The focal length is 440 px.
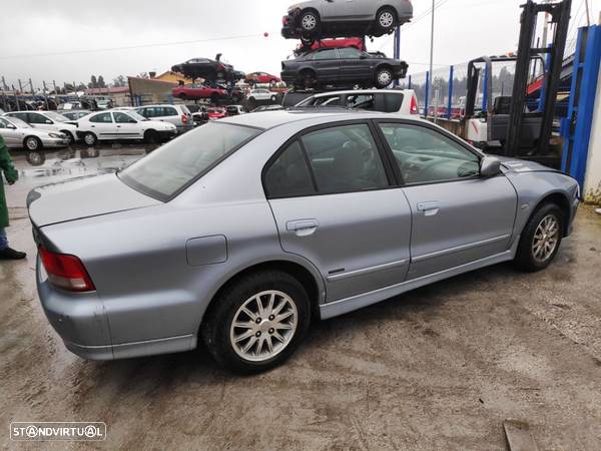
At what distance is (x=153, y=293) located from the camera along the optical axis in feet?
7.45

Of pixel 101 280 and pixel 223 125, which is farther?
pixel 223 125

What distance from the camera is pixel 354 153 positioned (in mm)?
3029

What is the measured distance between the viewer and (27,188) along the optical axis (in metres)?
8.94

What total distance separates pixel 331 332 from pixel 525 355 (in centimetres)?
128

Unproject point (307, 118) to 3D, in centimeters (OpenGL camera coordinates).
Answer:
(4, 71, -296)

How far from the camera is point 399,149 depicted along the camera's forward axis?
321 centimetres

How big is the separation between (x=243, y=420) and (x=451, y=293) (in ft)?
7.11

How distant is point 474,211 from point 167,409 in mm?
2534

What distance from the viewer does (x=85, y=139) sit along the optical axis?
17.7 m

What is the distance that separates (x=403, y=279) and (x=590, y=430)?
1357 millimetres

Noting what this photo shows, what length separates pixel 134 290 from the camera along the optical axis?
2229 mm

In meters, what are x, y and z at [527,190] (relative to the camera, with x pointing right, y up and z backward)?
(1.91, 0.29, -3.74)

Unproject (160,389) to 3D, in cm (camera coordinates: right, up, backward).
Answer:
(-82, -96, -260)

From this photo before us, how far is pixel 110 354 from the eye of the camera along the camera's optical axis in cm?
226

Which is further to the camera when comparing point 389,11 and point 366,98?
point 389,11

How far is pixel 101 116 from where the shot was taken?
17.5m

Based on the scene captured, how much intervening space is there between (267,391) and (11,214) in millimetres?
5957

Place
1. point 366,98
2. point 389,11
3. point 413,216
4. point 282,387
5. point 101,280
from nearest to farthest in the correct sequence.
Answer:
1. point 101,280
2. point 282,387
3. point 413,216
4. point 366,98
5. point 389,11

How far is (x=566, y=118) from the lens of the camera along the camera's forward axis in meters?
6.80

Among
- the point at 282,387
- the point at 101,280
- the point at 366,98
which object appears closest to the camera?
the point at 101,280

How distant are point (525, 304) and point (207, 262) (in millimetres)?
2612

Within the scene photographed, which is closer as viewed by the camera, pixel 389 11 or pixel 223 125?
pixel 223 125
